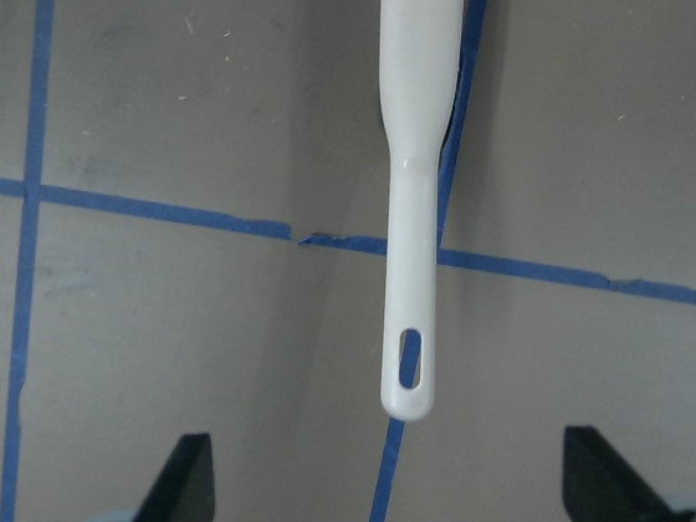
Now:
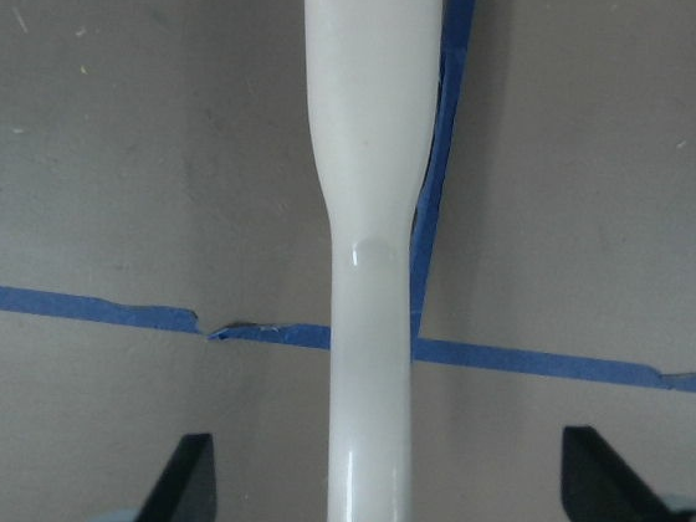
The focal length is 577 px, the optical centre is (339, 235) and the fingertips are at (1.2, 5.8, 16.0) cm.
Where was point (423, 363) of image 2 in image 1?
[443, 265]
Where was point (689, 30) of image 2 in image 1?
[625, 41]
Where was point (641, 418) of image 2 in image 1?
[595, 311]
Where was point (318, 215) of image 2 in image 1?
[375, 159]
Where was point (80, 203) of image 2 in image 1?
[219, 147]
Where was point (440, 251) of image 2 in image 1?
[456, 189]
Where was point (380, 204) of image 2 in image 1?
[422, 139]
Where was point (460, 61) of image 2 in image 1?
[473, 58]
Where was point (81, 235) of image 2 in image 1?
[218, 169]
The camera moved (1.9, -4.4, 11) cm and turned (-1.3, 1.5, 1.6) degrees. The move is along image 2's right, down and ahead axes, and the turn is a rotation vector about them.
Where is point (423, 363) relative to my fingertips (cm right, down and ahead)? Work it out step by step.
Same point in image 1: (443, 265)
Lens distortion: small
Without the rotation = (443, 265) rotated by (1.3, -1.5, -1.6) degrees = (428, 249)
Disparity in y = 249 - 363 = -114 px
Pixels from centre = 249 - 235 = 14 px
Depth = (focal length · move down - pixels from centre · move ahead) / disparity = (577 · (-4.4) - 14 · 11) / (-114) = (-2538.8 - 154) / (-114) = -2692.8 / (-114) = 23.6 cm
Right of the camera = (x - centre x) · depth / focal length = (423 - 339) · 23.6 / 577 = 3.4 cm
Down from the camera = (y - centre y) · depth / focal length = (363 - 235) · 23.6 / 577 = 5.2 cm
From the fingertips = (right, down, depth) - fingertips = (3.4, 5.2, 23.6) - (1.2, 5.8, 16.0) = (2.2, -0.6, 7.6) cm
Would the fingertips close on that exact spot? no
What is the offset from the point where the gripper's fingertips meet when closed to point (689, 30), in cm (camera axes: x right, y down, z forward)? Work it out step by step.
Same point in image 1: (625, 41)
Lens distortion: small
Without the rotation = (625, 41) rotated by (1.3, -1.5, -1.6) degrees = (603, 21)
Disparity in x = 603 - 689 = -86 px
Pixels from centre = 603 - 339 = 264 px
Depth = (focal length · move right - pixels from centre · move ahead) / disparity = (577 · 1.9 - 264 · 11) / (-86) = (1096.3 - 2904) / (-86) = -1807.7 / (-86) = 21.0 cm
Right of the camera = (x - centre x) · depth / focal length = (689 - 339) · 21.0 / 577 = 12.7 cm
Down from the camera = (y - centre y) · depth / focal length = (30 - 235) · 21.0 / 577 = -7.5 cm
From the fingertips = (right, down, depth) - fingertips = (12.7, -7.5, 21.0) - (1.2, 5.8, 16.0) = (11.5, -13.3, 5.0) cm
Would the fingertips close on that exact spot? no
